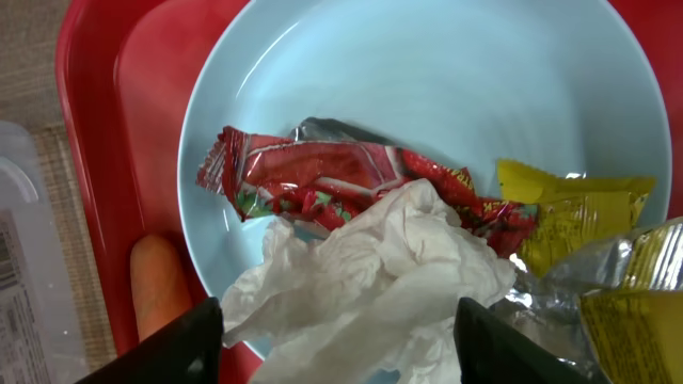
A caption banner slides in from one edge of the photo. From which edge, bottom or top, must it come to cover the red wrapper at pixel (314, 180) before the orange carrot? Top.
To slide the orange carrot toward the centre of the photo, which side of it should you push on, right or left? Left.
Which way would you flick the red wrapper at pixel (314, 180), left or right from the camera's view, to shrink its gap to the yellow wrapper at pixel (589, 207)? Right.
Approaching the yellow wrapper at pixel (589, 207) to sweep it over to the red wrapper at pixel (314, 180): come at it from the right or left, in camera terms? Right.
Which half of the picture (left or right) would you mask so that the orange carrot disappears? Left.
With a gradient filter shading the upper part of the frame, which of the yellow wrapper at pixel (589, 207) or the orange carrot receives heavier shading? The yellow wrapper.
